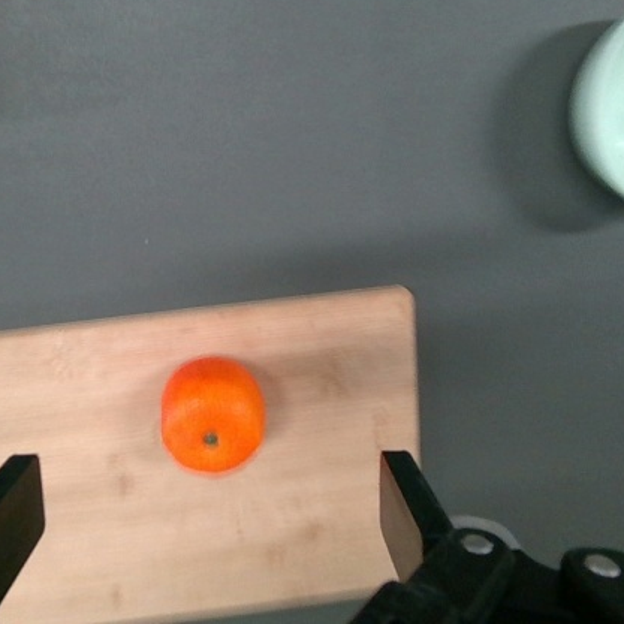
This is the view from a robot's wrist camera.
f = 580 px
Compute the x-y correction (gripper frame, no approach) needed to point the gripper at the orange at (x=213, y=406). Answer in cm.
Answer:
left by 1.2, down by 3.5
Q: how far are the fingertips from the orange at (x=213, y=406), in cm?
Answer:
18.5
